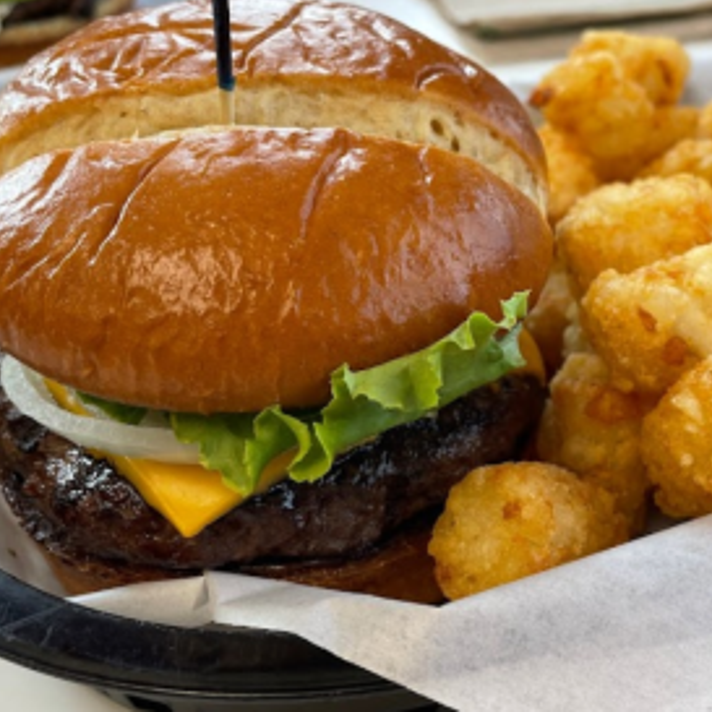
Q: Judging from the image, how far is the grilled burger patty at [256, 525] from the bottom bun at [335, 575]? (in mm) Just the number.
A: 19
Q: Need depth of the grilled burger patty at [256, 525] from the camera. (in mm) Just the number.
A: 311
